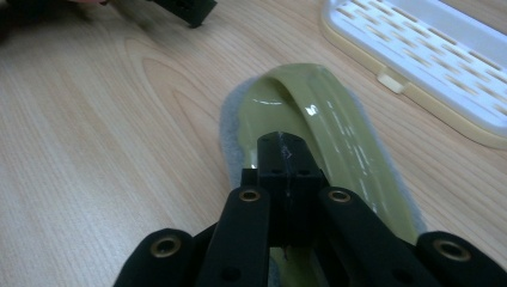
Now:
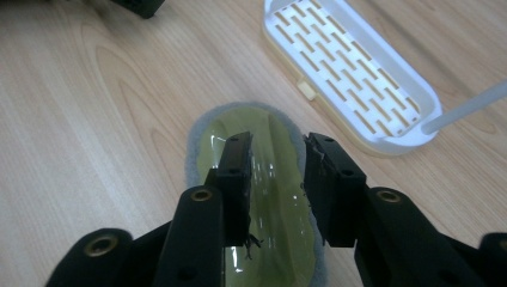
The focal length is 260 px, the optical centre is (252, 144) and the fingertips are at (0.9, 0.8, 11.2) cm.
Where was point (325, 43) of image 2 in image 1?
[400, 32]
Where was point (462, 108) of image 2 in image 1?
out of view
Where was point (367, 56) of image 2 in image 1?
[451, 41]
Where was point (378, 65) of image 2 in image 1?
[467, 48]
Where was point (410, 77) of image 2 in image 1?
out of view
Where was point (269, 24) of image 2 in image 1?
[335, 18]
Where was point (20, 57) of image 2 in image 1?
[59, 76]
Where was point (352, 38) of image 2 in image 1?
[427, 25]
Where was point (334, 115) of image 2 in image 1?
[436, 104]
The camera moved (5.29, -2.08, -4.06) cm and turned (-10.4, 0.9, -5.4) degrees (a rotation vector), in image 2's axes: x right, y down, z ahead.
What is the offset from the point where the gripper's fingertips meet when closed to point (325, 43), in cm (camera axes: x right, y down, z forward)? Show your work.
Match in image 1: (400, 32)
Lens distortion: small
Corrected for the turn = (400, 32) rotated by (10.4, -0.9, 5.4) degrees = (422, -12)
Disparity in x = 422 − 325 = 97 px
Pixels from centre = 422 − 252 = 170 px
Depth = (focal length × move right − pixels from centre × move ahead) / disparity = (260 × 5.29 − 170 × (-4.06)) / 97 = (1375.4 − (-690.2)) / 97 = 2065.6 / 97 = 21.3 cm
Right of the camera = (x − centre x) × depth / focal length = (325 − 252) × 21.3 / 260 = 6.0 cm
Down from the camera = (y − centre y) × depth / focal length = (43 − 144) × 21.3 / 260 = -8.3 cm
Offset = (right, down, depth) − fingertips = (6.0, -8.3, 21.3) − (0.9, 0.8, 11.2) = (5.1, -9.1, 10.1) cm
Would closing now pinch that exact spot? no
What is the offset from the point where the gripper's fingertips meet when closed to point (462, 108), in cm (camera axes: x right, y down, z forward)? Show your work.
Match in image 1: out of view, so can't triangulate
Depth ≈ 14.9 cm
Right of the camera = (x − centre x) × depth / focal length = (462 − 252) × 14.9 / 260 = 12.0 cm
Down from the camera = (y − centre y) × depth / focal length = (108 − 144) × 14.9 / 260 = -2.1 cm
Offset = (right, down, depth) − fingertips = (12.0, -2.1, 14.9) − (0.9, 0.8, 11.2) = (11.1, -2.9, 3.7) cm
Would closing now pinch that exact spot? no
